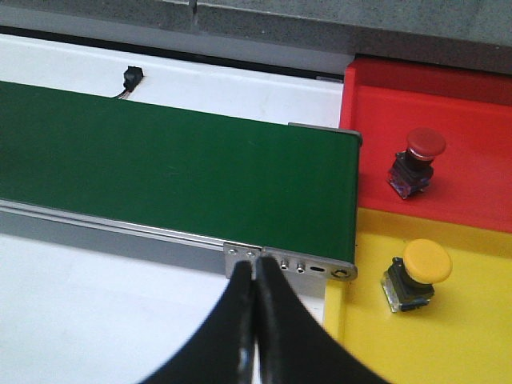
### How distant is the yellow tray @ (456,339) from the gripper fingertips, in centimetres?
31.3 cm

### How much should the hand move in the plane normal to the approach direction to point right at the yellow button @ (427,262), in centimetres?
13.5 cm to the right, 9.9 cm down

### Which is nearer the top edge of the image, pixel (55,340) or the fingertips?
the fingertips

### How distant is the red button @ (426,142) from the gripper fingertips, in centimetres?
33.4 cm

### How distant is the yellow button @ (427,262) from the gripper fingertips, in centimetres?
24.4 cm

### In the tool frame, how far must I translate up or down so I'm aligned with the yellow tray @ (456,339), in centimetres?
18.3 cm down

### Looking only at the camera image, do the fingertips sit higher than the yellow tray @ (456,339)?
yes

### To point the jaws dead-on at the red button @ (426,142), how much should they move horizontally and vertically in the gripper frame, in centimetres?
16.7 cm to the right, 3.0 cm down

